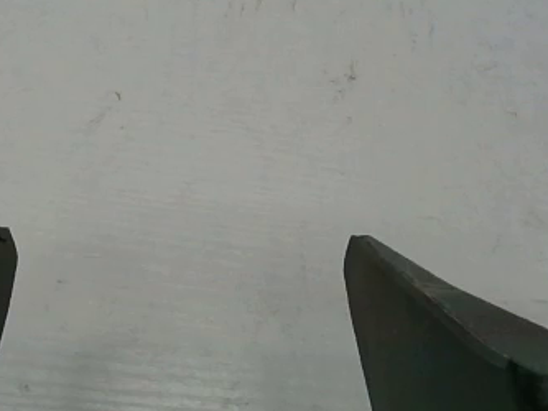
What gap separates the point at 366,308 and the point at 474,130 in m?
0.152

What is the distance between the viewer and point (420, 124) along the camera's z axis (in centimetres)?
26.3

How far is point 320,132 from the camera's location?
0.255m

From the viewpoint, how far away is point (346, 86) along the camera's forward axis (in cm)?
26.7

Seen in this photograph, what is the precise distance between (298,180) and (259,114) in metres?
0.032

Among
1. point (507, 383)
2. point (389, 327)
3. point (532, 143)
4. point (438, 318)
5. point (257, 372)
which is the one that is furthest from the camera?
point (532, 143)

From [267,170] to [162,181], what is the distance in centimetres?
4.0

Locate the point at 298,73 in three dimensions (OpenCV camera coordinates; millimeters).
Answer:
(10, -55, 267)

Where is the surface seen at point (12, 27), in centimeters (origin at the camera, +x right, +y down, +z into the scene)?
(-11.0, -7.5, 25.8)

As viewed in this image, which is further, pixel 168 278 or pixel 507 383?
pixel 168 278

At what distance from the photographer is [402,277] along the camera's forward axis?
0.115 meters

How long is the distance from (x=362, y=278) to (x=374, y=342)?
0.046 feet

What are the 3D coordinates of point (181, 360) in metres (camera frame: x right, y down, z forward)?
(-0.030, 0.050, 0.209)

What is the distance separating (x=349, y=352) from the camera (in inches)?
8.59

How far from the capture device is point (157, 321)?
21.3cm

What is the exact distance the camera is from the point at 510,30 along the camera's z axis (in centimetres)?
29.3

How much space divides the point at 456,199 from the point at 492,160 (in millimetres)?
25

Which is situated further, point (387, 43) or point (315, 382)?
point (387, 43)

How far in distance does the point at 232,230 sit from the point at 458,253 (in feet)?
0.264

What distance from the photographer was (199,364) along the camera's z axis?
20.9 cm

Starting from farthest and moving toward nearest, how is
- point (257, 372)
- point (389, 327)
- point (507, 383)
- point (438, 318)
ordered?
point (257, 372) > point (389, 327) > point (438, 318) > point (507, 383)

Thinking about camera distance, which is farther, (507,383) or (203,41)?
(203,41)

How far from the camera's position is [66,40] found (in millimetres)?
259
